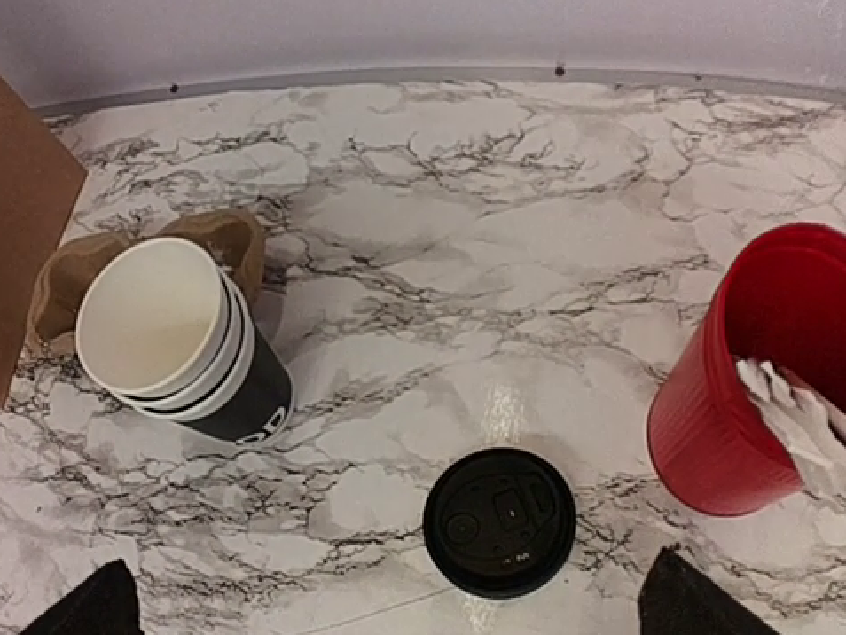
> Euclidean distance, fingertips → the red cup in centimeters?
27.7 centimeters
